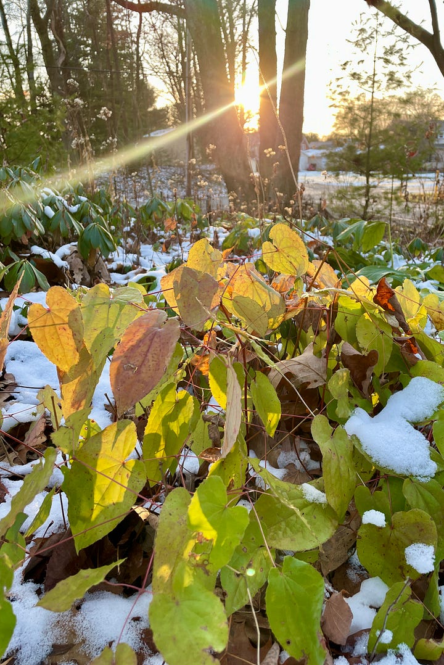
The camera sees the yellow leaf at 58,327 at a depth of 42.3 centimetres.
The depth of the brown withered leaf at 142,357 is 38.5 centimetres.
Of the dry brown leaf on ground at 301,369 and the epimedium leaf at 103,483, the one in front from the camera's view is the epimedium leaf.
Straight-line distance, the dry brown leaf on ground at 301,369 to the brown withered leaf at 142,357: 20.3 centimetres.
